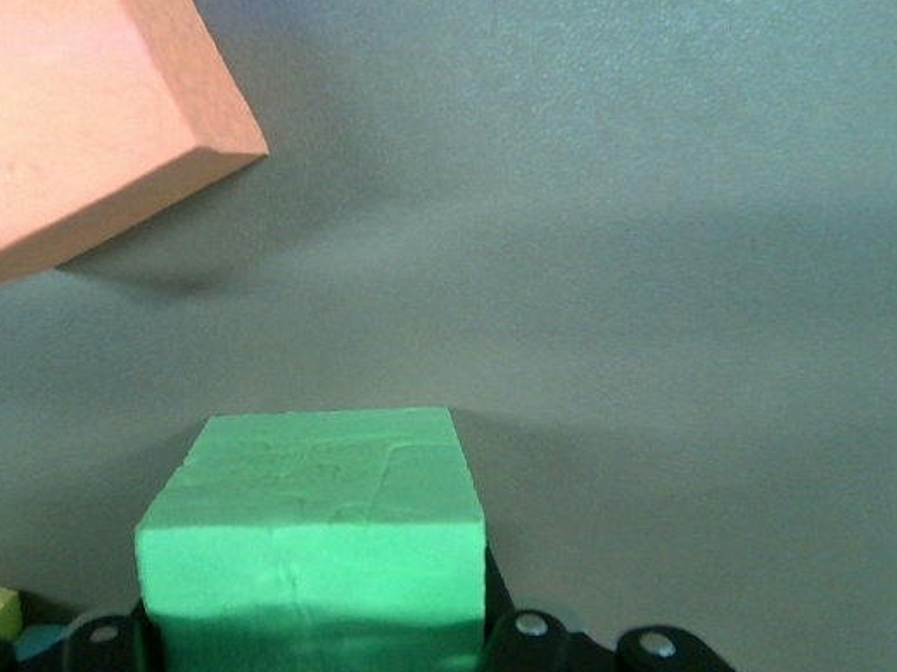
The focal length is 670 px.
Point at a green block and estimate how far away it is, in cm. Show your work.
Position in the image: (311, 548)
Opposite edges: (139, 567), (483, 567)
Size in the image = 483 - 139 = 344 px
True size ≈ 5.6 cm
Distance = focal length · true size / size in the image = 670 · 5.6 / 344 = 10.9 cm
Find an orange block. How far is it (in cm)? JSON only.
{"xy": [31, 94], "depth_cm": 9.5}
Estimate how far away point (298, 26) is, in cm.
14.9
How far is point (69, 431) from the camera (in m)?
0.17
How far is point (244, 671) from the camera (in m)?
0.11
